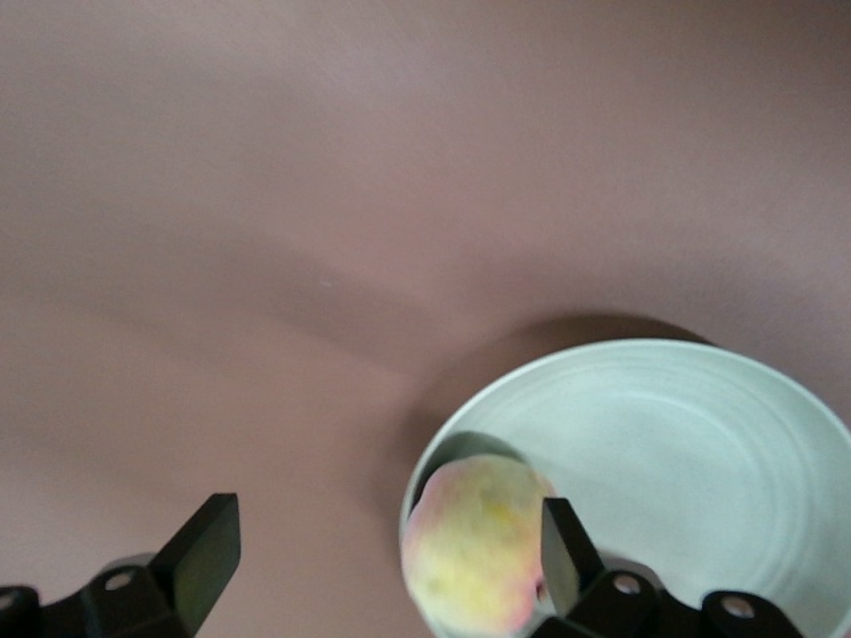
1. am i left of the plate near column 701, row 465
yes
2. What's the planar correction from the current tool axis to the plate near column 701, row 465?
Move the gripper 151 mm right and 26 mm down.
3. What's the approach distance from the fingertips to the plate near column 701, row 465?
94 mm in the pointing direction.
